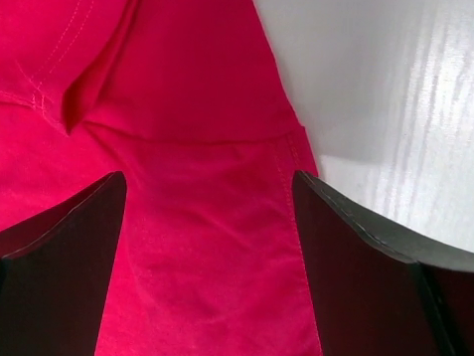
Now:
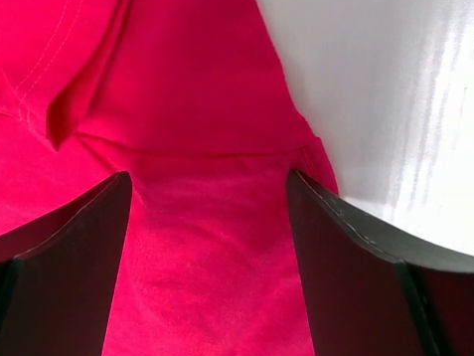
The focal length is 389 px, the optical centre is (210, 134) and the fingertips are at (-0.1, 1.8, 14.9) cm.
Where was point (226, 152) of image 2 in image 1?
[220, 139]
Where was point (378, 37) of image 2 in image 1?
[362, 31]
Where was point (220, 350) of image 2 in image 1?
[213, 328]
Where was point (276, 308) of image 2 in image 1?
[267, 286]
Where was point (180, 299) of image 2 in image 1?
[175, 281]
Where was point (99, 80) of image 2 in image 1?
[109, 70]
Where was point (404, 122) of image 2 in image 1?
[384, 109]
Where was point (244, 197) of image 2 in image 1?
[237, 182]
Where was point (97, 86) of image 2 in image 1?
[107, 75]
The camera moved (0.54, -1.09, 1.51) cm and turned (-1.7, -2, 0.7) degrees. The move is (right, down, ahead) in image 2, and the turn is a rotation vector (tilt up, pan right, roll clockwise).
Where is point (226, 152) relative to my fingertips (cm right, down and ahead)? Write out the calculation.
Match in image 1: (220, 139)
Lens distortion: small
Without the rotation = (220, 139) rotated by (1.7, 2, -0.7) degrees = (234, 127)
Disparity in y = 127 - 152 = -25 px
Pixels from centre = 127 - 134 = -7 px
Depth = (focal length · move down - pixels from centre · move ahead) / disparity = (389 · (-1.09) - (-7) · 1.51) / (-25) = (-424.01 - (-10.57)) / (-25) = -413.44 / (-25) = 16.5 cm
Right of the camera = (x - centre x) · depth / focal length = (226 - 210) · 16.5 / 389 = 0.7 cm
Down from the camera = (y - centre y) · depth / focal length = (152 - 134) · 16.5 / 389 = 0.8 cm
Offset = (right, down, depth) - fingertips = (0.7, 0.8, 16.5) - (-0.1, 1.8, 14.9) = (0.8, -1.0, 1.6) cm
Between the fingers? no
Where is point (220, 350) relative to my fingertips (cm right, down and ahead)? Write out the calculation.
Match in image 1: (213, 328)
Lens distortion: small
Without the rotation = (213, 328) rotated by (1.7, 2, -0.7) degrees = (229, 314)
Disparity in y = 314 - 350 = -36 px
Pixels from centre = 314 - 134 = 180 px
Depth = (focal length · move down - pixels from centre · move ahead) / disparity = (389 · (-1.09) - 180 · 1.51) / (-36) = (-424.01 - 271.8) / (-36) = -695.81 / (-36) = 19.3 cm
Right of the camera = (x - centre x) · depth / focal length = (220 - 210) · 19.3 / 389 = 0.5 cm
Down from the camera = (y - centre y) · depth / focal length = (350 - 134) · 19.3 / 389 = 10.7 cm
Offset = (right, down, depth) - fingertips = (0.5, 10.7, 19.3) - (-0.1, 1.8, 14.9) = (0.6, 8.9, 4.4) cm
Between the fingers? no
